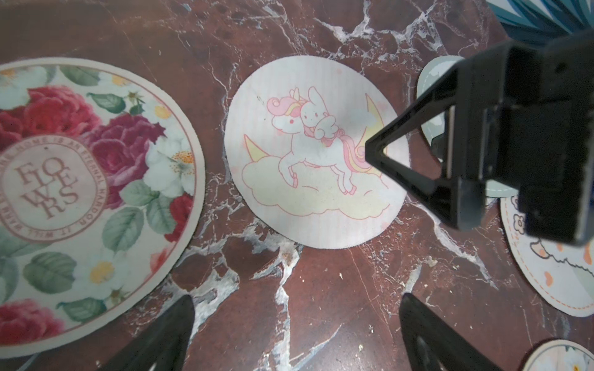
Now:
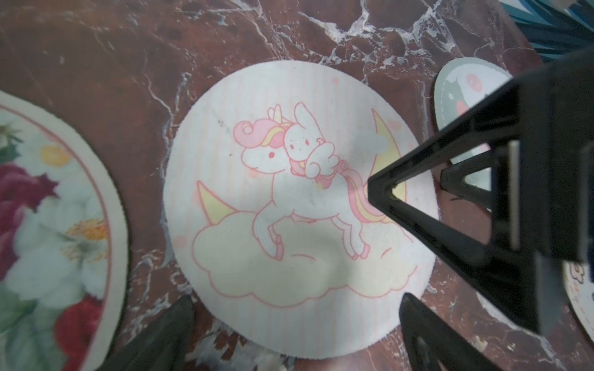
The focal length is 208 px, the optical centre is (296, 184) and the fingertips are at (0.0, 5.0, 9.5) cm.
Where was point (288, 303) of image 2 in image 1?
[300, 214]
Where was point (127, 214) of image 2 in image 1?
[203, 151]
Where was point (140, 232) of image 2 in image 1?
[211, 162]
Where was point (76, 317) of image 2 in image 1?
[180, 203]
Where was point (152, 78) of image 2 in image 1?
[214, 66]
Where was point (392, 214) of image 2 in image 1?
[380, 167]
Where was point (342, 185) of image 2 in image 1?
[340, 145]
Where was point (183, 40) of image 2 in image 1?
[233, 39]
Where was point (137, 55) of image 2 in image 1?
[204, 50]
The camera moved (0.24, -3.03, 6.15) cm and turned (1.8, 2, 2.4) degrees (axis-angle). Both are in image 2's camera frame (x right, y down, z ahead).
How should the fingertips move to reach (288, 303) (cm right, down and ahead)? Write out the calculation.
In image 1: (300, 214)
Lens distortion: small
Without the rotation = (300, 214) rotated by (-1.8, -2, -2.4) degrees = (294, 221)
Parallax in y = 221 - 303 = -82 px
Pixels from centre = 221 - 184 = 37 px
Depth = (focal length * move down - pixels from centre * move ahead) / parallax = (208 * (-3.03) - 37 * 6.15) / (-82) = (-630.24 - 227.55) / (-82) = -857.79 / (-82) = 10.5 cm
Right of the camera ≈ -0.4 cm
Down from the camera ≈ 5.6 cm
From the fingertips = (right, down, depth) - fingertips = (-0.4, 5.6, 10.5) - (0.0, 5.0, 9.5) = (-0.4, 0.6, 1.0) cm
Would closing now pinch that exact spot? maybe
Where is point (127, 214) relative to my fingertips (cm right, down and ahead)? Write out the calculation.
In image 1: (203, 151)
Lens distortion: small
Without the rotation = (203, 151) rotated by (-1.8, -2, -2.4) degrees = (193, 161)
Parallax in x = 193 - 127 = 66 px
Pixels from centre = 193 - 296 = -103 px
Depth = (focal length * move right - pixels from centre * move ahead) / parallax = (208 * 0.24 - (-103) * 6.15) / 66 = (49.92 - (-633.45)) / 66 = 683.37 / 66 = 10.4 cm
Right of the camera = (x - centre x) * depth / focal length = (127 - 296) * 10.4 / 208 = -8.5 cm
Down from the camera = (y - centre y) * depth / focal length = (214 - 184) * 10.4 / 208 = 1.5 cm
From the fingertips = (right, down, depth) - fingertips = (-8.5, 1.5, 10.4) - (0.0, 5.0, 9.5) = (-8.5, -3.5, 0.9) cm
Would closing now pinch that exact spot? no
